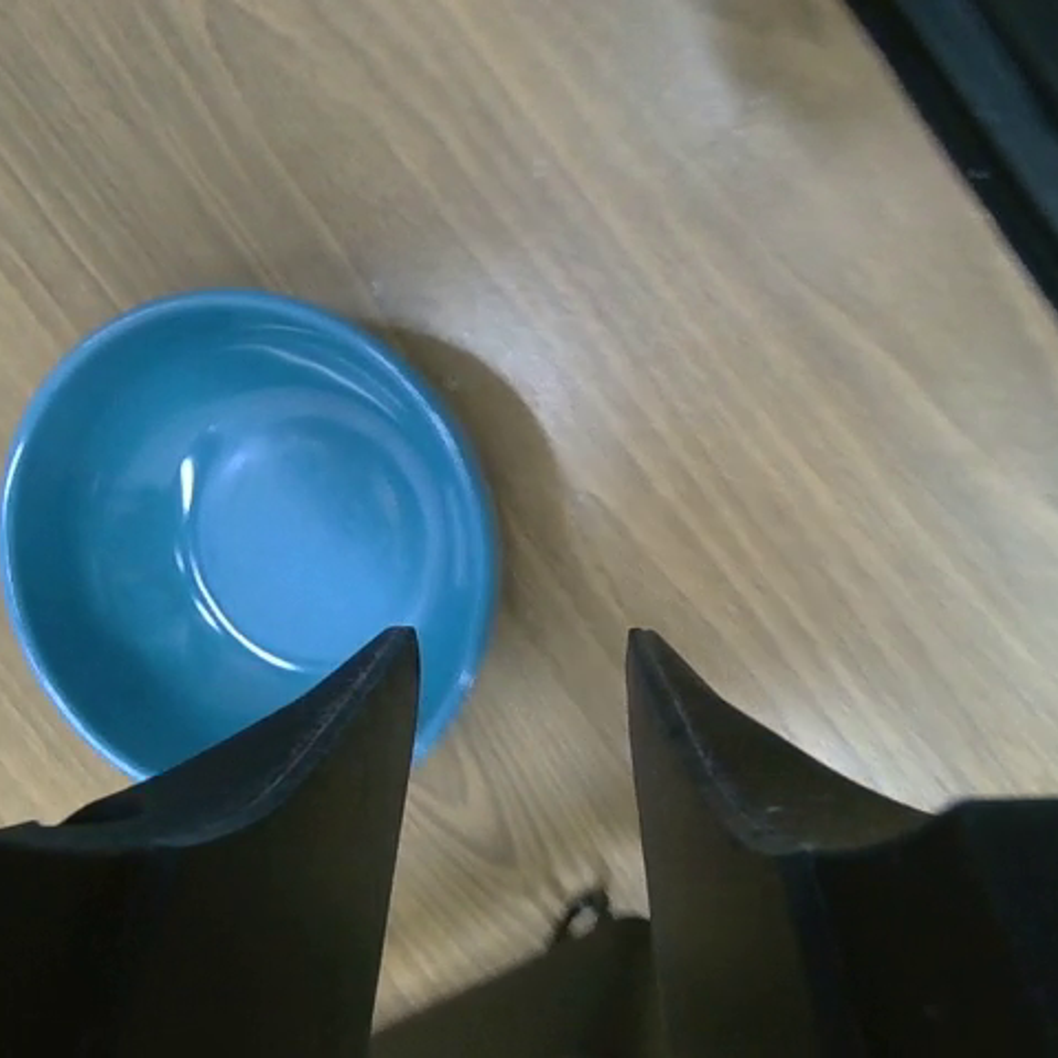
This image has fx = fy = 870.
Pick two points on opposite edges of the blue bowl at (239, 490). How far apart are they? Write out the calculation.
True span ≈ 11.2 cm
Edge pixels: (1, 547), (489, 511)
Apparent span = √((489 - 1)² + (547 - 511)²) = 489 px
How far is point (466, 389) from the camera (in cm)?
21.7
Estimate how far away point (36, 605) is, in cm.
19.9
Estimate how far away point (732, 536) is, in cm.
21.2
